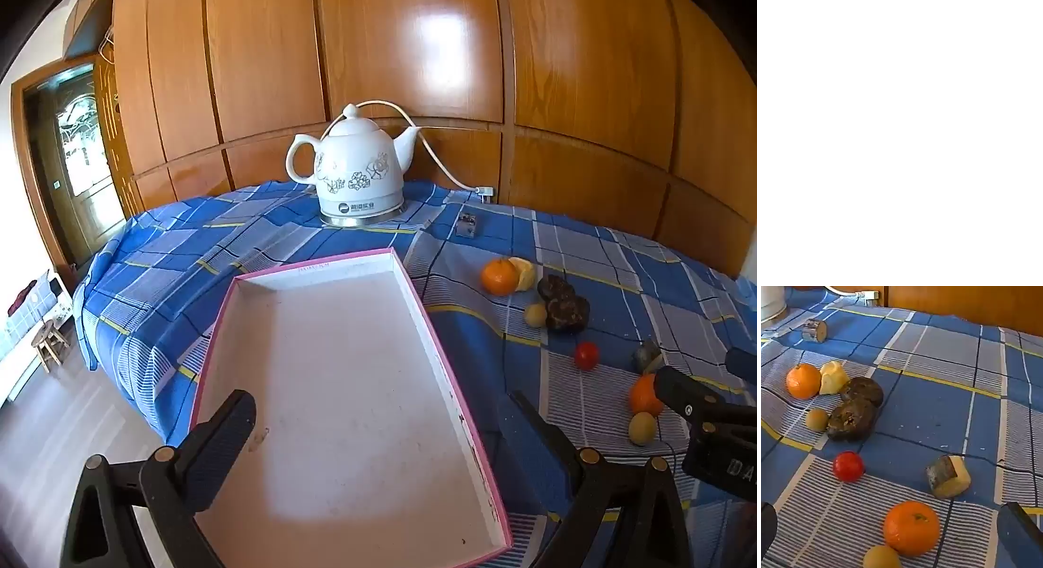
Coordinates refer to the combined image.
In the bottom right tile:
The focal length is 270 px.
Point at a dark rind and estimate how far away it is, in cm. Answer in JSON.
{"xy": [948, 476], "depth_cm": 19.9}
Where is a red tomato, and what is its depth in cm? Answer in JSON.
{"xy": [848, 466], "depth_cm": 21.4}
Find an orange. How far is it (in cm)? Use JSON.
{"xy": [912, 528], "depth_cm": 16.5}
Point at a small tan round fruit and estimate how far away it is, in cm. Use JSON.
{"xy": [882, 564], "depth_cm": 15.6}
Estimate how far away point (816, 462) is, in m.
0.237
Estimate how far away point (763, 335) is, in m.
0.398
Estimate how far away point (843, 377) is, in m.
0.301
